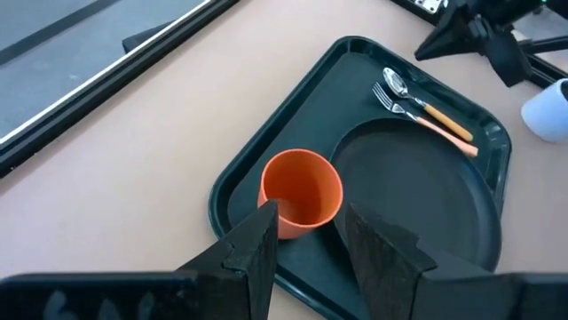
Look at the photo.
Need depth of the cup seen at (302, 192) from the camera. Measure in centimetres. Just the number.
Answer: 33.5
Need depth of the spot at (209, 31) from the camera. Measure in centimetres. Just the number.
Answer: 49.3
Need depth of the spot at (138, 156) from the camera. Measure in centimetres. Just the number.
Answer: 36.4
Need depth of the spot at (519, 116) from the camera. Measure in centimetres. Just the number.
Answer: 58.4
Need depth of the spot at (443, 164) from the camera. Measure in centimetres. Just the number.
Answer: 46.3
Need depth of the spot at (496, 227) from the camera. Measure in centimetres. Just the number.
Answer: 40.4
